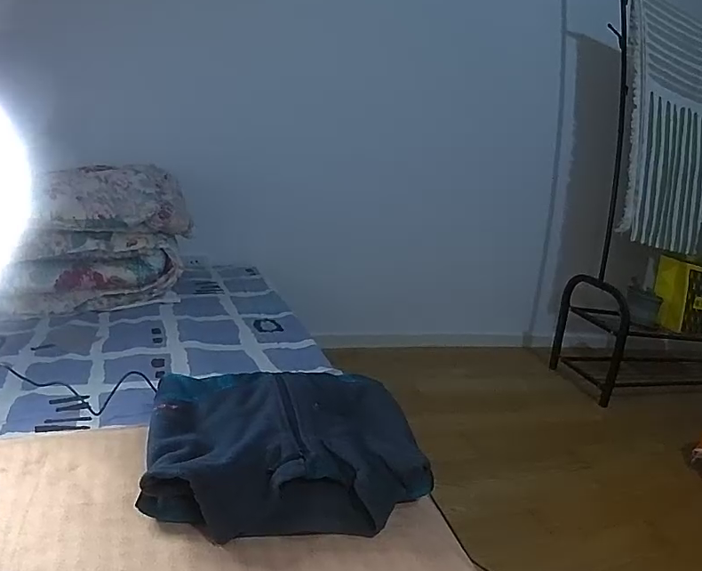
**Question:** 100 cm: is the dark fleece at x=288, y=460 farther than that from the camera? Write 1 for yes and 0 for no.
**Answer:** 0

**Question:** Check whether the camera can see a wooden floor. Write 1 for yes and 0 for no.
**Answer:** 1

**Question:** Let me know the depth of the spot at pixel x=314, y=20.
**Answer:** 174 cm

